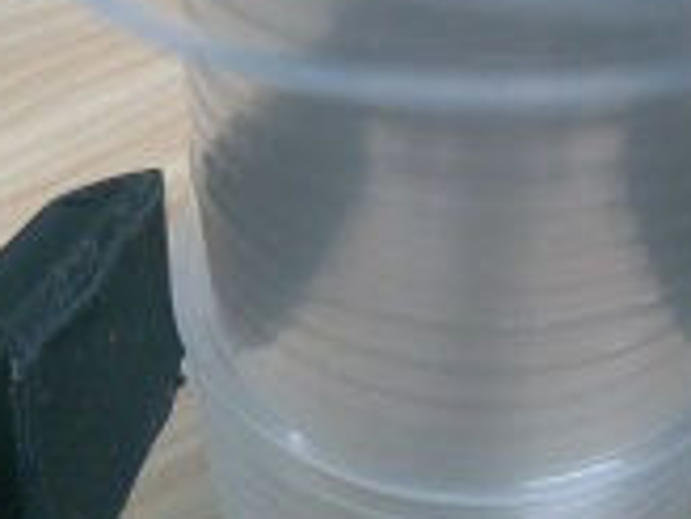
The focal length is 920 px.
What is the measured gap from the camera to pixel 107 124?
0.280m

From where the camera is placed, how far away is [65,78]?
0.976 feet

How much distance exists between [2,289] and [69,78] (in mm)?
237

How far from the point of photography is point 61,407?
7.5 centimetres

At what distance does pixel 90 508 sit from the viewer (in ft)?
0.263

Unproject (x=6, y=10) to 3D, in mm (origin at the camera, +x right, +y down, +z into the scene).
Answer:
(-120, -89, 327)

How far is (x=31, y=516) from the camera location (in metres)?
0.071

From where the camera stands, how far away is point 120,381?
0.281 feet

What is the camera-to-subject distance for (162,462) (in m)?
0.199

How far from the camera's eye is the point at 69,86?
0.294 m

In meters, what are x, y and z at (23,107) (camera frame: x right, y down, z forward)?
(-0.100, -0.047, 0.287)

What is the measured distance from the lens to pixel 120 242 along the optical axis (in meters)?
0.087

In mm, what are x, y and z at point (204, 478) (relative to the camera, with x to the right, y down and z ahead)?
(-29, 46, 196)

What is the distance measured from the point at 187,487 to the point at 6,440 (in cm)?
13.0
